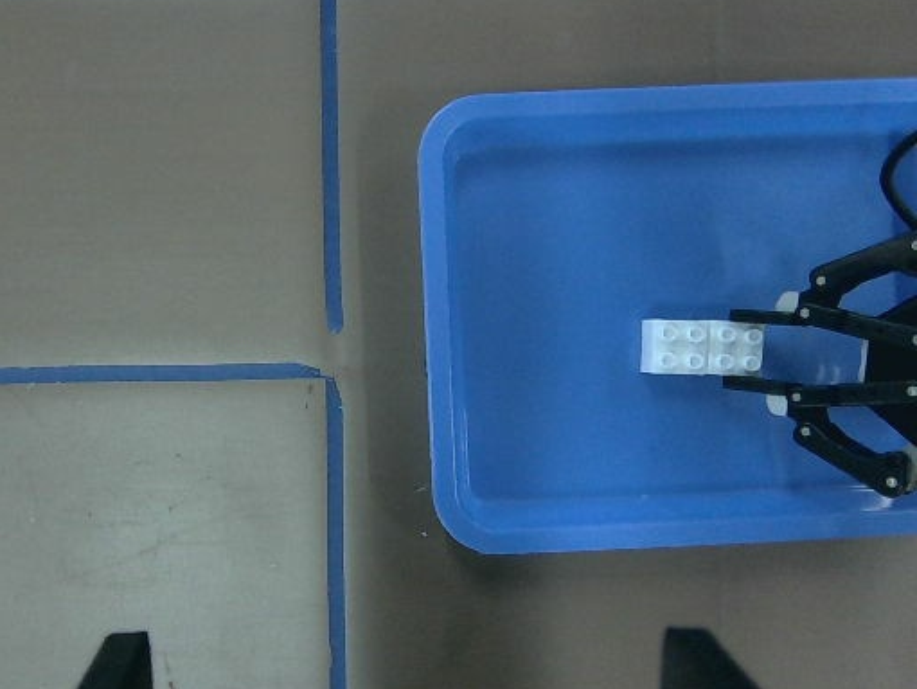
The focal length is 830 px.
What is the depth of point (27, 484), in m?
0.513
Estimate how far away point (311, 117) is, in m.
0.513
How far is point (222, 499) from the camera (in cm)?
51.4
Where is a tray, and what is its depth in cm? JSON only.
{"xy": [587, 214], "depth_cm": 51.1}
